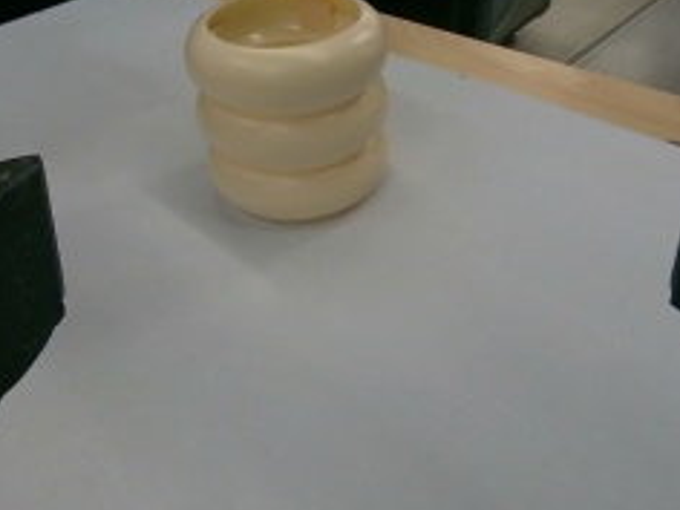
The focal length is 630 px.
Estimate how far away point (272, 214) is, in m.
0.329
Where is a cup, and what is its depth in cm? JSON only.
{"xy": [289, 102], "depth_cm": 28.7}
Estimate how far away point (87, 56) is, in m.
0.522
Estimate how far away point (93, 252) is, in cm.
32.8
